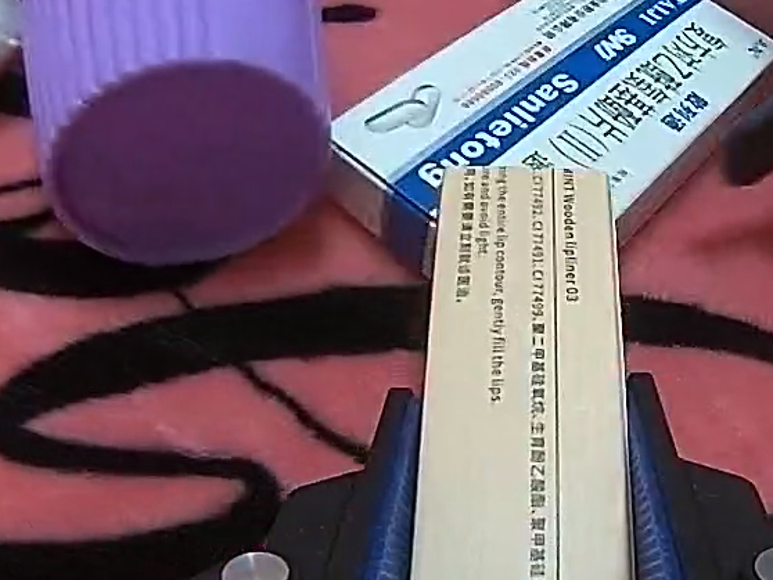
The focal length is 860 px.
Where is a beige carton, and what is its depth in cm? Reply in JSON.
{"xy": [521, 482], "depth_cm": 10.0}
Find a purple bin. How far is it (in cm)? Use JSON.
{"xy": [175, 39], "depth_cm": 12.7}
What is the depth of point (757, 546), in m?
0.085
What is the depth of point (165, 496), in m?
0.125
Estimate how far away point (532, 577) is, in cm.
9.2
